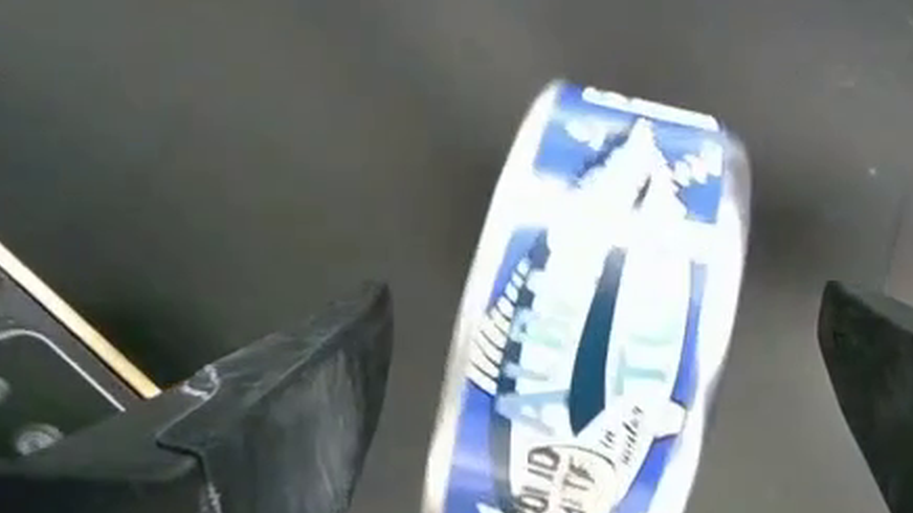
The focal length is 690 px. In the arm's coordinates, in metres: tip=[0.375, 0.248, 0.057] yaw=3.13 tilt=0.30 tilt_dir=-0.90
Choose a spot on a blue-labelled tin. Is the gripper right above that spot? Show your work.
Blue-labelled tin: pixel (593, 321)
Going straight down, the gripper lands at: (626, 317)
Gap right in the image ≈ -0.002 m
Gap up in the image ≈ 0.007 m
Image right, in the arm's axes = (cos(yaw), sin(yaw)) = (cos(3.13), sin(3.13)) = (-1.000, 0.012)
Image up, in the arm's axes = (-sin(yaw), cos(yaw)) = (-0.012, -1.000)
Move = gap right * image right + gap up * image up = -0.002 * (-1.000, 0.012) + 0.007 * (-0.012, -1.000) = (0.002, -0.007) m
Target = tip + move = (0.375, 0.248) + (0.002, -0.007) = (0.377, 0.241) m
Length of the move = sqrt(0.002^2 + (-0.007)^2) = 0.007 m
Lined up (within 0.02 m)? 0.007 < 0.02, so yes
